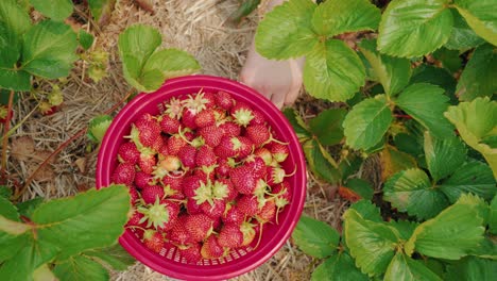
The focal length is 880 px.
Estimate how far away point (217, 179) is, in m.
1.06
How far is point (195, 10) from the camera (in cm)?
124.4
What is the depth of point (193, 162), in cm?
105.3
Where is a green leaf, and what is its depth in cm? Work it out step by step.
Position in the image: (84, 219)
Endpoints: (37, 233), (129, 207)
Size in the image = sqrt((129 - 37)^2 + (233 - 207)^2) = 96 px
Real size: about 9.0 cm
Distance = focal length * real size / size in the image = 880 * 9.0 / 96 = 82.5 cm
